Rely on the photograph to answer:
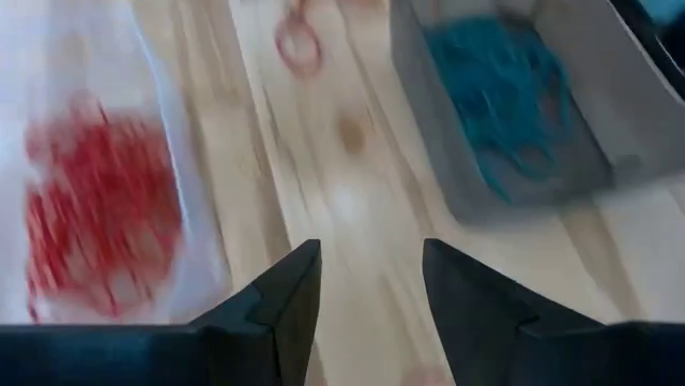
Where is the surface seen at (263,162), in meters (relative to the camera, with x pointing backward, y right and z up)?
(-0.260, -0.061, 0.025)

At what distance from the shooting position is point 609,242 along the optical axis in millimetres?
229

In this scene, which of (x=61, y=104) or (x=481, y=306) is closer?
(x=481, y=306)

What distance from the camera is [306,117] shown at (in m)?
0.271

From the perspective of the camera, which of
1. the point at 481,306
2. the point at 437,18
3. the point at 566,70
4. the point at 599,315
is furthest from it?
the point at 437,18

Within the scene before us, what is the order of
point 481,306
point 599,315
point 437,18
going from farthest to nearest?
point 437,18 → point 599,315 → point 481,306

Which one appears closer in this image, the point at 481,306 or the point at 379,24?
the point at 481,306

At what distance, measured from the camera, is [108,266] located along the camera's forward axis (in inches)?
8.83

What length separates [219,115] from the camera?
0.276 metres

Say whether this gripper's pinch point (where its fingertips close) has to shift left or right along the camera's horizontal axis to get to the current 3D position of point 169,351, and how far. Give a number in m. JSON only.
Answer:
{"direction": "left", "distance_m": 0.028}

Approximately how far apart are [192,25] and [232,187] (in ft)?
0.542

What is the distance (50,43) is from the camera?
0.309m

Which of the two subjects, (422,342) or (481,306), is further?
(422,342)

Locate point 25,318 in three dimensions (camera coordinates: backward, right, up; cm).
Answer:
(-23.0, -21.4, -8.2)

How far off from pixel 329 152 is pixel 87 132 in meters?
0.188

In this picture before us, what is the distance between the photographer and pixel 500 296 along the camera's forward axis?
0.224ft

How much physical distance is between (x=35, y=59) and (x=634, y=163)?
0.480 m

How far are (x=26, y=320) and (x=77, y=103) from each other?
17.0cm

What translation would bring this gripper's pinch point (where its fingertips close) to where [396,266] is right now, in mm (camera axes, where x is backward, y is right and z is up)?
(-122, 24, -28)

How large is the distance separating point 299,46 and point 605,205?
0.263 metres

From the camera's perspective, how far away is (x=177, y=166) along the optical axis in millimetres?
259

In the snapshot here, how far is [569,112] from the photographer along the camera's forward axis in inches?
10.16

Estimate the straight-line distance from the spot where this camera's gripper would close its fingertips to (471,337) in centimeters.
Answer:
4.1

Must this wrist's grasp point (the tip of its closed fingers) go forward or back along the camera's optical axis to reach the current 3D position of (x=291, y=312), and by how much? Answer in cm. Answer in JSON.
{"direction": "back", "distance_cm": 4.4}

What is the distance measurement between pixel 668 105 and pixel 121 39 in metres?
0.429

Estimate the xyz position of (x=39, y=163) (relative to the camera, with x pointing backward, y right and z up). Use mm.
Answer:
(-269, -240, 26)

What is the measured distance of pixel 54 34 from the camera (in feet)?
1.023
